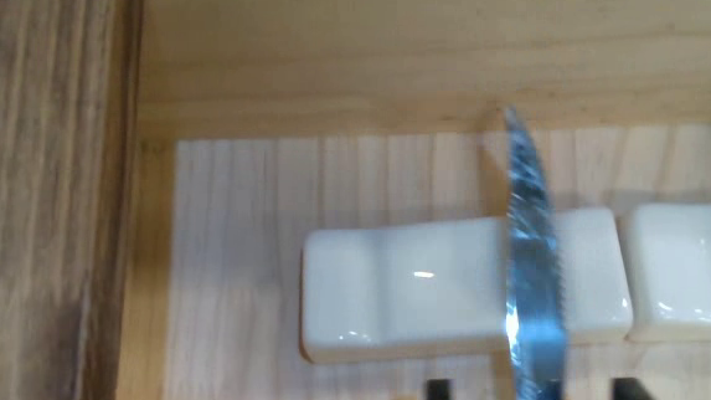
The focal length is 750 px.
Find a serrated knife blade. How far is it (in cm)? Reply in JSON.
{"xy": [534, 314], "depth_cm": 23.6}
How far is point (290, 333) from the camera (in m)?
0.26
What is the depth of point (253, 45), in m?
0.22
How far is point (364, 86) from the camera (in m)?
0.24
